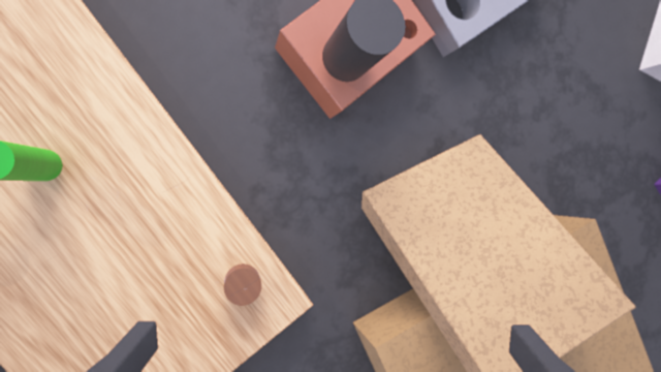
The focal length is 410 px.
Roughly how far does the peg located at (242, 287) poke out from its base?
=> ~0.4 inches
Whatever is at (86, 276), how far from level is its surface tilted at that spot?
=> ~0°
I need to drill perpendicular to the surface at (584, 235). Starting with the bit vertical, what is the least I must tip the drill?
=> ~0°
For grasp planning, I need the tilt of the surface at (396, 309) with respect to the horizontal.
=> ~90°
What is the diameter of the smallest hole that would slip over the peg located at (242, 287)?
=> ~0.6 inches
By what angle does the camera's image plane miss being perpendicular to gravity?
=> ~13°
